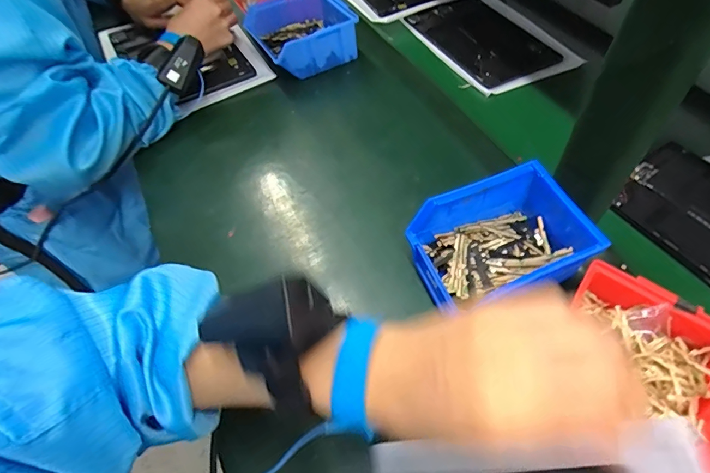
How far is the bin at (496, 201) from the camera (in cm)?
37.5
